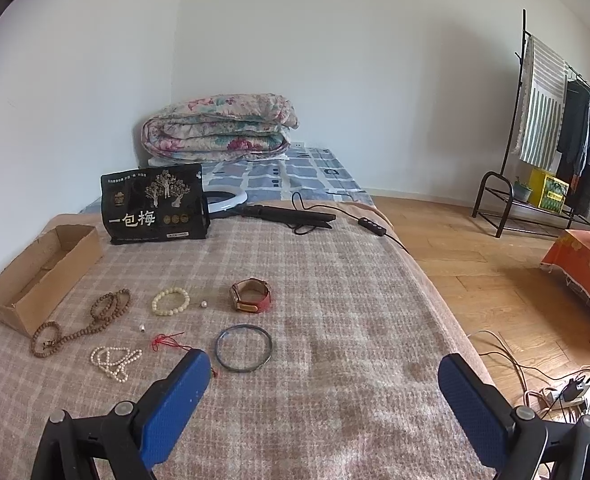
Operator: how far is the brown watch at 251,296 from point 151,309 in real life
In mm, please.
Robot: 149
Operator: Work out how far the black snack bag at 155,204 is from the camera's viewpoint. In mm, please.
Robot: 502
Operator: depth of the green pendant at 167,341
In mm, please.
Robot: 297
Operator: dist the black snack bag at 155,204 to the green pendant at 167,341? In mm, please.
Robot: 309
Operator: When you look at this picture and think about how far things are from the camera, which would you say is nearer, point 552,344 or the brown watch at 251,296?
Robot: brown watch at 251,296
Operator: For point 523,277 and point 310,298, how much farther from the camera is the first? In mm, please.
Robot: 654
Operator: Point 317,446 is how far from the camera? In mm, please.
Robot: 195
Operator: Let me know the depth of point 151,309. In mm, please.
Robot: 348
